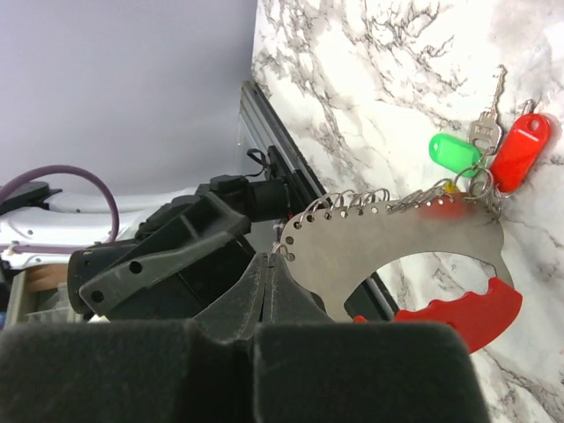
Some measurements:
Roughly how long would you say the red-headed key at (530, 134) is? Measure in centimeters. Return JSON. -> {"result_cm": 4.4}
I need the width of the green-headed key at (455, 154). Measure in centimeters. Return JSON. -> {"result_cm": 2.1}
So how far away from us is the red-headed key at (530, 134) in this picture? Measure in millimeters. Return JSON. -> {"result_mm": 186}
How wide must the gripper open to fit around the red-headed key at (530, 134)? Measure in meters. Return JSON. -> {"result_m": 0.019}
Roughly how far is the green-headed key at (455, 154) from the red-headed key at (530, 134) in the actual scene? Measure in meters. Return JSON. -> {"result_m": 0.053}
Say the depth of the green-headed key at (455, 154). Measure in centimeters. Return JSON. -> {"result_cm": 23.6}
